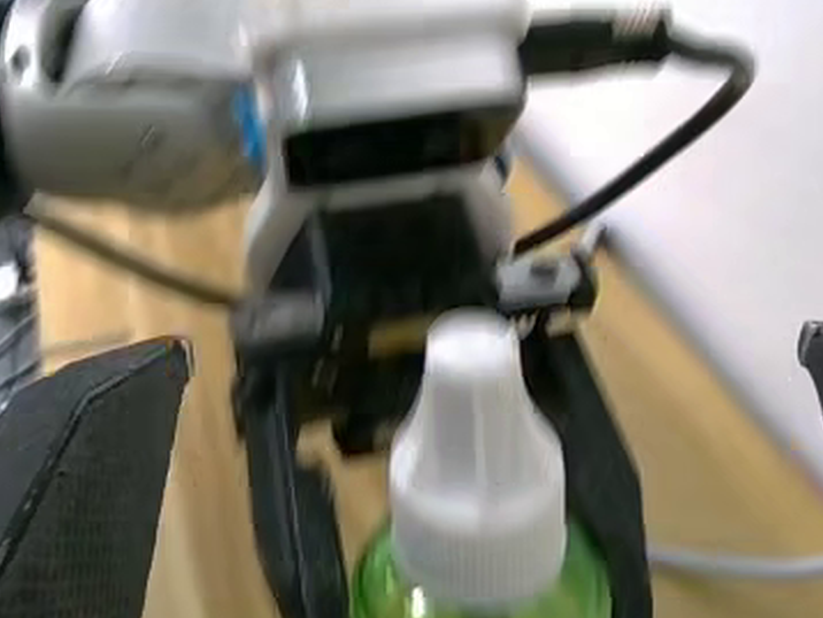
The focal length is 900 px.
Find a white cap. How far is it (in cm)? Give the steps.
Position in the image: (479, 465)
Edges: (389, 464), (562, 464)
Apparent size = 562 - 389 = 173 px
Actual size ≈ 2.5 cm
Depth = focal length × actual size / apparent size = 900 × 2.5 / 173 = 13.0 cm
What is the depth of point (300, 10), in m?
0.141
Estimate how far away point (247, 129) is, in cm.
24.6
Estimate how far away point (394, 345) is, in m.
0.185
